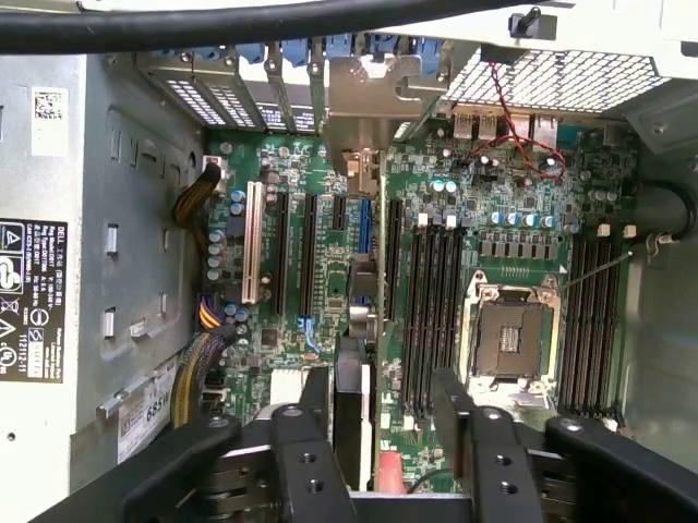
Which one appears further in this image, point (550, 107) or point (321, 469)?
point (550, 107)

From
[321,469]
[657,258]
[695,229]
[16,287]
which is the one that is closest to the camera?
[321,469]

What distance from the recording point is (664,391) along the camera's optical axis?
29.1 centimetres

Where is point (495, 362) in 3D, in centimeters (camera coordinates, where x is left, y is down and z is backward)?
(-11.2, 7.3, -32.6)

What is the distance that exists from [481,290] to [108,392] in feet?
0.817

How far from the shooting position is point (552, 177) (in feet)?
1.051

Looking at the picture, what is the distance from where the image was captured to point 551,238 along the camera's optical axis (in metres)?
0.325

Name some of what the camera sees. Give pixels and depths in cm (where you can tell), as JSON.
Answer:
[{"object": "gpu", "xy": [354, 392]}, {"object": "motherboard", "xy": [513, 174], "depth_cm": 32.1}]

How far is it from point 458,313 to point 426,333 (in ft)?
0.094

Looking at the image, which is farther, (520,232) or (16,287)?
(520,232)

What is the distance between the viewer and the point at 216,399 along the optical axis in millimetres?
312

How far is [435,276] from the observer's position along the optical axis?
1.053 feet

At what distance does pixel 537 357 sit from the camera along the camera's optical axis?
328 millimetres

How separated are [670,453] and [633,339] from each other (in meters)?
0.082

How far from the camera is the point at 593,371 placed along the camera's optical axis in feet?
1.084

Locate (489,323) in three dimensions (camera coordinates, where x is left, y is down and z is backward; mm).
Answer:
(-107, 43, -325)

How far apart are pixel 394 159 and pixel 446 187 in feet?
0.144

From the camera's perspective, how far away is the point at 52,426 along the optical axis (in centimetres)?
17.1
